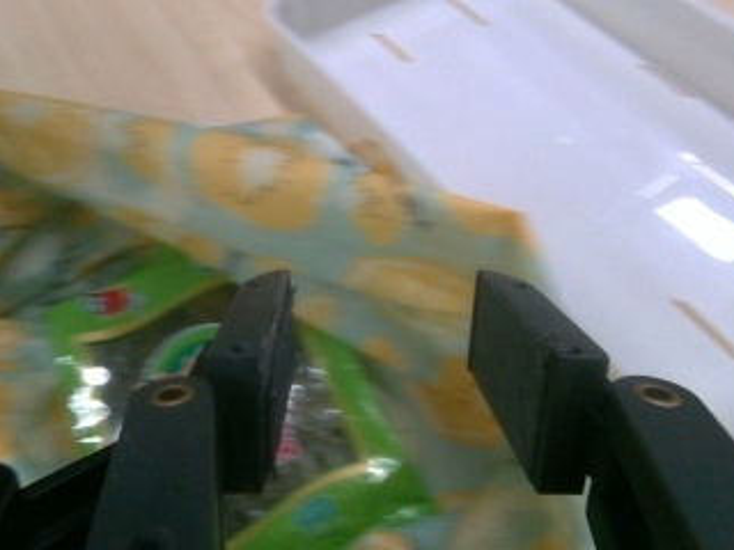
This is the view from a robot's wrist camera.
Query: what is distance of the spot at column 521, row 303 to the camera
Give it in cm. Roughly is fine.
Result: 9 centimeters.
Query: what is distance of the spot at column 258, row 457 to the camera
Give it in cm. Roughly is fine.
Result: 7 centimeters.
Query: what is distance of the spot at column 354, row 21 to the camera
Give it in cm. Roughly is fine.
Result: 32 centimeters.
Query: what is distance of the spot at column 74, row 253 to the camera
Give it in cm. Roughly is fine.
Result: 20 centimeters.
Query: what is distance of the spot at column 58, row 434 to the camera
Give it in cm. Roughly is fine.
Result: 17 centimeters.
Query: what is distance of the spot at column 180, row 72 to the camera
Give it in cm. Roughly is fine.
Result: 30 centimeters.
